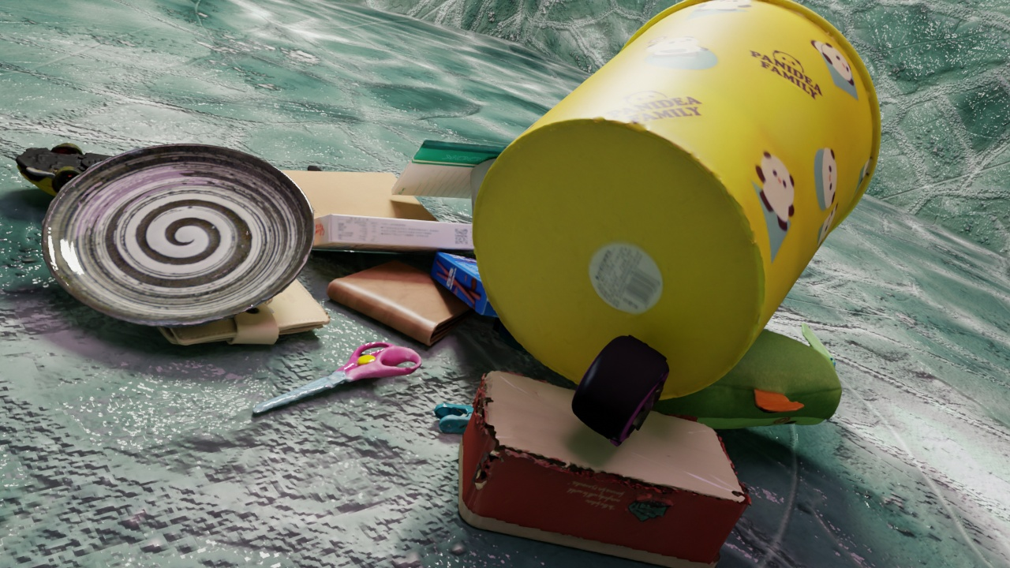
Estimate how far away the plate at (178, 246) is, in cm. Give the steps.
Edges: (41, 234), (314, 234)
Physical span ≈ 19.6 cm
Span in the image = 314 − 41 = 273 px
Focal length ≈ 720 px
Distance from the camera = focal length × physical span / span in the image = 720 × 19.6 / 273 = 51.7 cm
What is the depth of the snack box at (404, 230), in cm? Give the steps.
Edges: (314, 231), (472, 235)
Physical span ≈ 14.9 cm
Span in the image = √((472 − 314)² + (235 − 231)²) = 158 px
Distance from the camera = focal length × physical span / span in the image = 720 × 14.9 / 158 = 67.9 cm
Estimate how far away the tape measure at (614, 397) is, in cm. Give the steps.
Edges: (648, 345), (592, 430)
Physical span ≈ 5.7 cm
Span in the image = √((648 − 592)² + (430 − 345)²) = 102 px
Distance from the camera = focal length × physical span / span in the image = 720 × 5.7 / 102 = 40.2 cm
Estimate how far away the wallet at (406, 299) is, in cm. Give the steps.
Edges: (335, 279), (447, 333)
Physical span ≈ 10.9 cm
Span in the image = √((447 − 335)² + (333 − 279)²) = 124 px
Distance from the camera = focal length × physical span / span in the image = 720 × 10.9 / 124 = 63.3 cm
